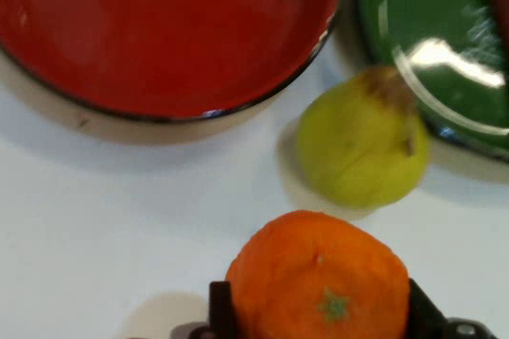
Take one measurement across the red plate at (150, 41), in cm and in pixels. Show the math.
Real size ≈ 19.5 cm
Edges: (4, 51), (318, 51)
Apparent size = 318 − 4 = 314 px
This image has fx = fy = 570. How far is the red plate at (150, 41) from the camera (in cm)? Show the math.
Depth = focal length × real size / apparent size = 570 × 19.5 / 314 = 35.4 cm
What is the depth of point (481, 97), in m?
0.408
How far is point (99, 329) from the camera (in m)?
0.334
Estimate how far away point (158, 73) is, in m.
0.383
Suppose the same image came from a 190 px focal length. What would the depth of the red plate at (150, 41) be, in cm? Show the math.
Depth = focal length × real size / apparent size = 190 × 19.5 / 314 = 11.8 cm
